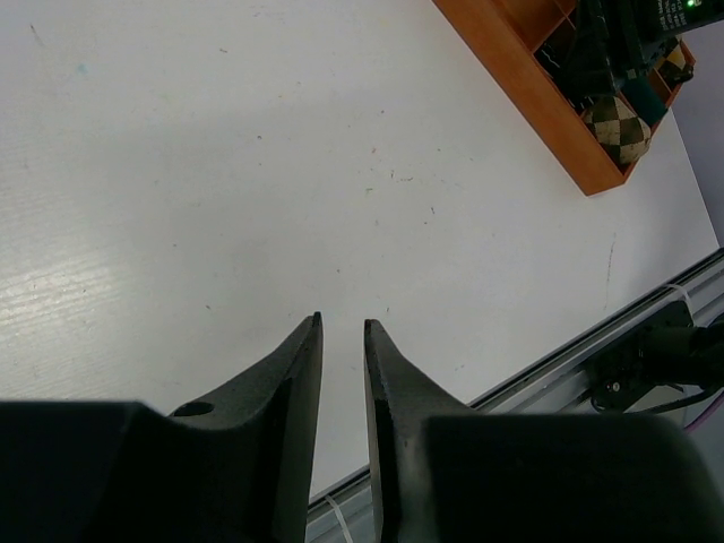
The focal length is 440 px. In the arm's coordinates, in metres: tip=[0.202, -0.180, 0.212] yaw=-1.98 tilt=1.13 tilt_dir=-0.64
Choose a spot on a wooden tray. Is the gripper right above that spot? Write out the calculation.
Wooden tray: at (503, 31)
Going straight down, the gripper lands at: (233, 344)
Offset right in the picture ≈ 0.231 m
Offset up in the picture ≈ 0.313 m
Picture right, in the arm's axes = (cos(yaw), sin(yaw)) = (cos(-1.98), sin(-1.98)) = (-0.398, -0.917)
Picture up, in the arm's axes = (-sin(yaw), cos(yaw)) = (0.917, -0.398)
Move = offset right × picture right + offset up × picture up = 0.231 × (-0.398, -0.917) + 0.313 × (0.917, -0.398) = (0.195, -0.336) m
New position = tip + move = (0.202, -0.180) + (0.195, -0.336) = (0.397, -0.516) m
Length of the move = √(0.195² + (-0.336)²) = 0.388 m
Lined up (within 0.02 m)? 0.388 ≥ 0.02, so no
